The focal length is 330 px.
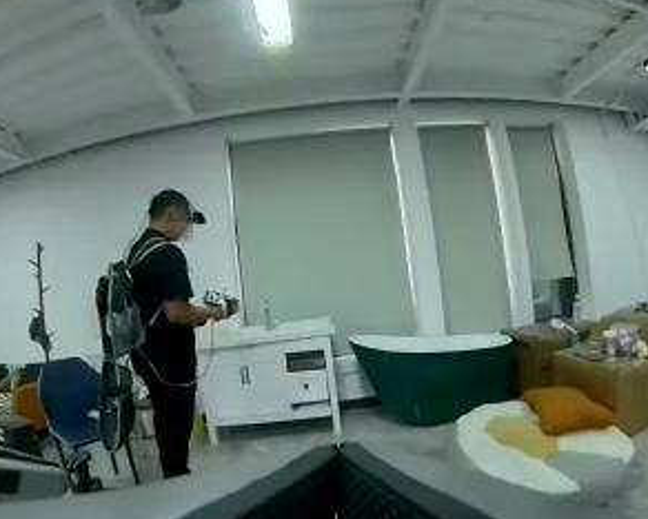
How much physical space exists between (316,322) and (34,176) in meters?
3.276

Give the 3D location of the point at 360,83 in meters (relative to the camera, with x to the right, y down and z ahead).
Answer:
(0.309, -1.533, 2.744)

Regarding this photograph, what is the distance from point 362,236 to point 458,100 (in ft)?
5.427

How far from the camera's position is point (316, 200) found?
3029 millimetres

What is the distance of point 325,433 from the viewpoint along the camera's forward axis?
89.12 inches

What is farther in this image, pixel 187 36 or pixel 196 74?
pixel 196 74

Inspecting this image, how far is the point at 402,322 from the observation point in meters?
2.929

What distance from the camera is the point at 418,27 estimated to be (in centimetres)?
213.0

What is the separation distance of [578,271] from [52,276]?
523.2 centimetres

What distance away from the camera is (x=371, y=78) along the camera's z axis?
9.007 feet

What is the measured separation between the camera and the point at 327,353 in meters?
2.302

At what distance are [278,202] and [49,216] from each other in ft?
7.612

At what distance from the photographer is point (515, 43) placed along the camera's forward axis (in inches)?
90.97

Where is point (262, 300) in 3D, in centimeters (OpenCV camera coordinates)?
(-54.4, 36.2, 294.7)

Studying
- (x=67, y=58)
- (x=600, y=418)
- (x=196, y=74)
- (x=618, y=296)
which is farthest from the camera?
(x=618, y=296)

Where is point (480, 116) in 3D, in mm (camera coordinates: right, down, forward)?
(1516, -1417, 2991)

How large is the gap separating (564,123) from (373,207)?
228.3cm

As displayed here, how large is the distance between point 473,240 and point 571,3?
6.939 ft

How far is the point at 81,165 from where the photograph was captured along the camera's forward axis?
2.896 meters

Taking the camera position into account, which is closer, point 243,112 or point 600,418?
point 600,418

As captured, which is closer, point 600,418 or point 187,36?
point 600,418

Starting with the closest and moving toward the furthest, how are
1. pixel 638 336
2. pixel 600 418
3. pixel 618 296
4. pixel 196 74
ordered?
pixel 600 418 < pixel 638 336 < pixel 196 74 < pixel 618 296

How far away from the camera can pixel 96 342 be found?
2658 millimetres
